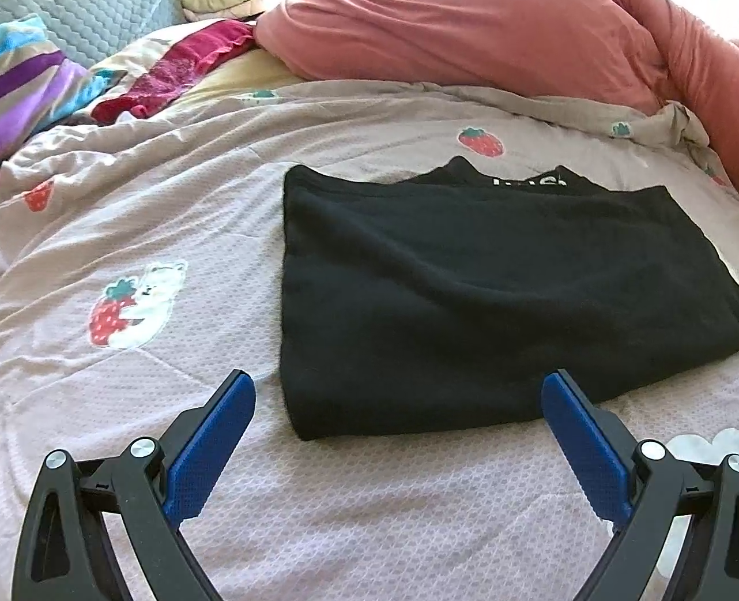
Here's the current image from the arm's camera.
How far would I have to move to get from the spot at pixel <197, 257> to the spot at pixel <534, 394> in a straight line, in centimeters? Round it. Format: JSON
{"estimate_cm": 26}
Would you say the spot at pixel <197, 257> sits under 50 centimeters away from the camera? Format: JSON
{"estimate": true}
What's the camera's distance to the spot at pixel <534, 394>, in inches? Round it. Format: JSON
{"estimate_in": 7}
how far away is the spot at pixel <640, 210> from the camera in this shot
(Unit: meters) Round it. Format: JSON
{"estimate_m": 0.30}
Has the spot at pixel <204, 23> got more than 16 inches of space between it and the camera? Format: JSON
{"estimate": true}
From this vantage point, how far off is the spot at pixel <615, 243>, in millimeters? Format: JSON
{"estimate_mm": 258}
